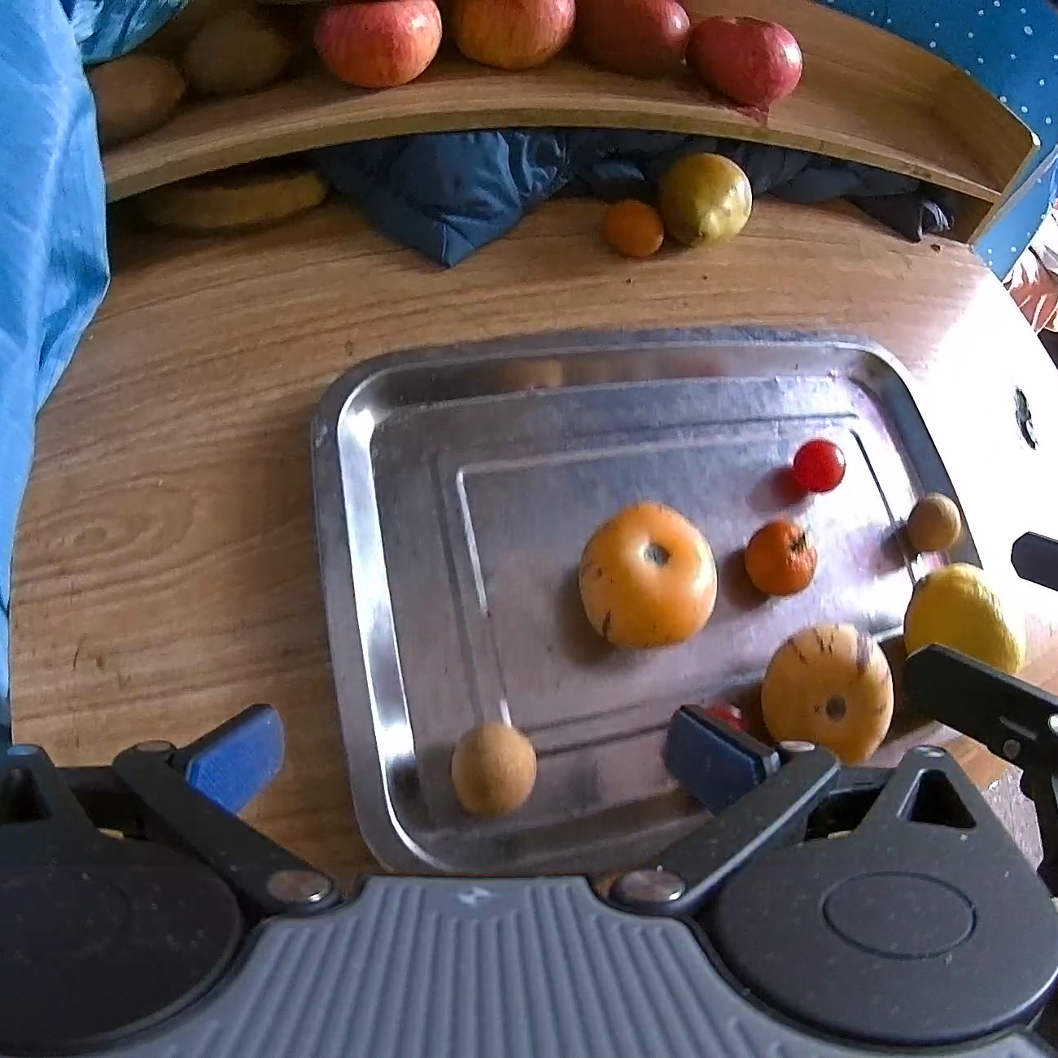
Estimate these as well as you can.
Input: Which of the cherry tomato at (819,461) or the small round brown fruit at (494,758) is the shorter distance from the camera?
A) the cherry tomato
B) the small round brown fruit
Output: B) the small round brown fruit
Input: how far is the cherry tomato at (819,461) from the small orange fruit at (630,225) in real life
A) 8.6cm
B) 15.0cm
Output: B) 15.0cm
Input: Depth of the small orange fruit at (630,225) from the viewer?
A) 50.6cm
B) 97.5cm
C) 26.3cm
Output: C) 26.3cm
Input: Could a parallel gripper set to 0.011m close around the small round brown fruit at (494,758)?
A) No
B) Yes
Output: A) No
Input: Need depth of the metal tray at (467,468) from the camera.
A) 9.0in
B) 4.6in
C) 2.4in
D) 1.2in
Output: A) 9.0in
